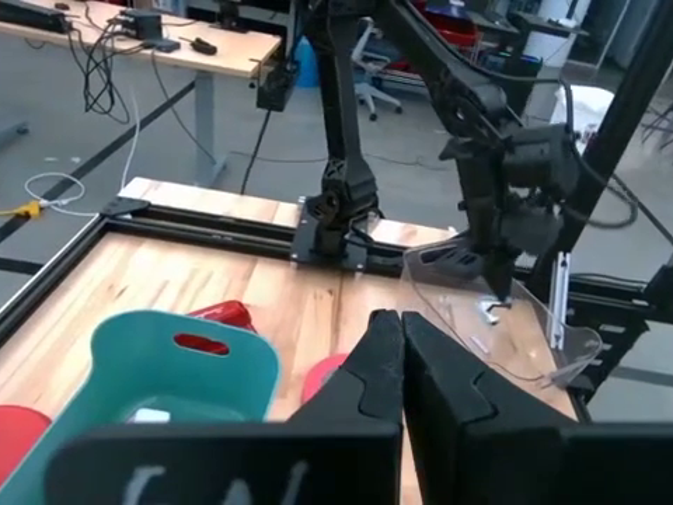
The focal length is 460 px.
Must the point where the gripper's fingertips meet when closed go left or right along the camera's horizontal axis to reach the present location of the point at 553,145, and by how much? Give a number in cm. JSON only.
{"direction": "right", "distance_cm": 21.6}

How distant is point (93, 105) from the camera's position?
2102 millimetres

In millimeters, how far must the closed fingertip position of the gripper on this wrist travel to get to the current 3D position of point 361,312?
587

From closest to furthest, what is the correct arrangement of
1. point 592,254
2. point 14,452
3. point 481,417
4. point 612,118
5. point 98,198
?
point 481,417, point 14,452, point 612,118, point 98,198, point 592,254

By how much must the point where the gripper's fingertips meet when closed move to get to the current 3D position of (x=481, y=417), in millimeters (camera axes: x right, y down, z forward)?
(3, 2, -50)

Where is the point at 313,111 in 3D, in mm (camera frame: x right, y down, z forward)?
(-189, -1177, 3823)

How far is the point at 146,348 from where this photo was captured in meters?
0.483

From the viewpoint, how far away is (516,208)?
1.738 ft

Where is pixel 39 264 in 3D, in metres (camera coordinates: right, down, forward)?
(-1.224, 0.050, 1.931)

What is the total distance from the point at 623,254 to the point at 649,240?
1.319 ft

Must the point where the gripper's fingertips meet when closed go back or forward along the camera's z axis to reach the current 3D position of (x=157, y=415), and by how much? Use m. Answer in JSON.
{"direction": "forward", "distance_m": 0.378}

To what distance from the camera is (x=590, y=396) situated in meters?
0.627

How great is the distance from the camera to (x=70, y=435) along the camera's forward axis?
1.382 ft

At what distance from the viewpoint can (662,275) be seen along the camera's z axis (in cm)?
76.1

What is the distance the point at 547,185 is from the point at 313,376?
0.347 meters

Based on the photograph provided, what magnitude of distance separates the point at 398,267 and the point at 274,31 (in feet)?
6.800

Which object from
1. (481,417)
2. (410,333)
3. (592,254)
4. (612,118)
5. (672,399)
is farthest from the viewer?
(592,254)

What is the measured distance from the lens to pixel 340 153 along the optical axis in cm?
67.6

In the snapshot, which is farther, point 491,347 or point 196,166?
point 196,166

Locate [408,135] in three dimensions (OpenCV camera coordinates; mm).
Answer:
(607, -977, 3777)

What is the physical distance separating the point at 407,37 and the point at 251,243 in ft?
1.328

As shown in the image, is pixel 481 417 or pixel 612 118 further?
pixel 612 118

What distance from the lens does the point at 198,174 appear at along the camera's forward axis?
2555 mm

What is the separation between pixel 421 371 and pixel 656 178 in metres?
4.708

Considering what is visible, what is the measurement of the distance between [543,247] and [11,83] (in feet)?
13.100

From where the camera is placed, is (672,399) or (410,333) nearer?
(410,333)

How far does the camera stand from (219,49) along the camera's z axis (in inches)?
79.91
